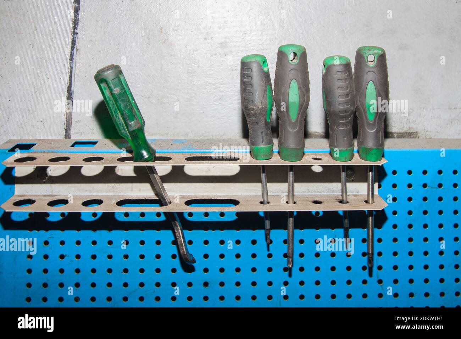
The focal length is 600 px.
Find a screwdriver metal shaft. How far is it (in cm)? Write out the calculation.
Position in the image: (291, 214)
Edge pixels: (290, 267), (291, 164)
Apparent size = sqrt((291 - 290)^2 + (267 - 164)^2) = 103 px
True size ≈ 10.0 cm
Distance = focal length * true size / apparent size = 600 * 10.0 / 103 = 58.3 cm
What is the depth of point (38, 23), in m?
0.622
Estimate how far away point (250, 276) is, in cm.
61.5
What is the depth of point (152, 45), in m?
0.624
